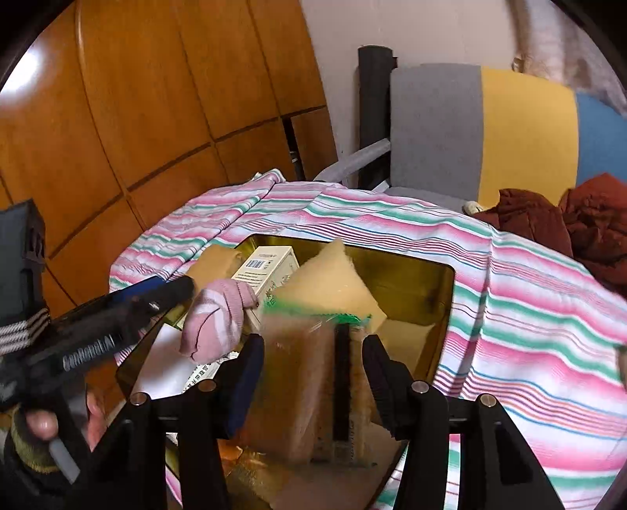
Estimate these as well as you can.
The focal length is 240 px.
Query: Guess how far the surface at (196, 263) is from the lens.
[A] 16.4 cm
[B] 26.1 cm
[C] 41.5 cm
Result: B
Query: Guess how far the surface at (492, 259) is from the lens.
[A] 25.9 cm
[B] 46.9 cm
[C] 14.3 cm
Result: A
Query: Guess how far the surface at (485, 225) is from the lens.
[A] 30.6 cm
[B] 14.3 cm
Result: A
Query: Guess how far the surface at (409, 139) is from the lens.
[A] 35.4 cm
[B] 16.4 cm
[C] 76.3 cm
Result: C
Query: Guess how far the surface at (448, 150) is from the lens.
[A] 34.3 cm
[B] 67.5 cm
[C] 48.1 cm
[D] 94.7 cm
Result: B
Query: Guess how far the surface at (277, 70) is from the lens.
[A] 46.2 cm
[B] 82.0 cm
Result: B
